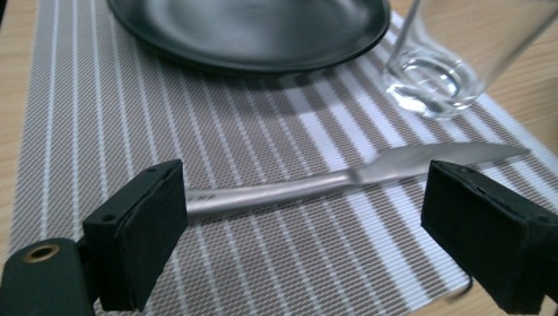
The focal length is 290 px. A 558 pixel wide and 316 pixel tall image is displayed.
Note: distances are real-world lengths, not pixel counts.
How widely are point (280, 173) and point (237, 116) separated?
4.8 centimetres

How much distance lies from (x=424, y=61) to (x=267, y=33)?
115 millimetres

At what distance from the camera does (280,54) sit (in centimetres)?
20.7

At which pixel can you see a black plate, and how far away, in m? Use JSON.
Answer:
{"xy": [263, 33], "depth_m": 0.222}

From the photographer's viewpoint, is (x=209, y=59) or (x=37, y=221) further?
(x=209, y=59)

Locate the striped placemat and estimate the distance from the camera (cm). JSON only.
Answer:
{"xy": [99, 119], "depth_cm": 16.5}

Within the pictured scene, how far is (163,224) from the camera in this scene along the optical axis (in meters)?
0.077

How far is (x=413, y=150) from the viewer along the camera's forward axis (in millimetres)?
174

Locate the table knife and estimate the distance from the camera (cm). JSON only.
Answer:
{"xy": [349, 179], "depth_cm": 15.6}

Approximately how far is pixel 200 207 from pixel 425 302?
111 millimetres

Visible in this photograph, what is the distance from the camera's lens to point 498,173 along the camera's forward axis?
0.567ft

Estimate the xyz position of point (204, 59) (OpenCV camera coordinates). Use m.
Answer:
(-0.042, -0.055, 0.161)

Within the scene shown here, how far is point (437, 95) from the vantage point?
0.600 feet

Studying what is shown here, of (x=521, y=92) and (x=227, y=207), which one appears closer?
(x=227, y=207)

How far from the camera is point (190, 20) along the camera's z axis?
222mm

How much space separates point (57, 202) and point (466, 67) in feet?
0.745

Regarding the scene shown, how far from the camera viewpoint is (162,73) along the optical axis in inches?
7.58

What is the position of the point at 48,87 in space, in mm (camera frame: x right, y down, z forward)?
(-142, -43, 175)

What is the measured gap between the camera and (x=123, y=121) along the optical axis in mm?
166

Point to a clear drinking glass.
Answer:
[454, 59]

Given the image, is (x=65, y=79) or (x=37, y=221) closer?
(x=37, y=221)
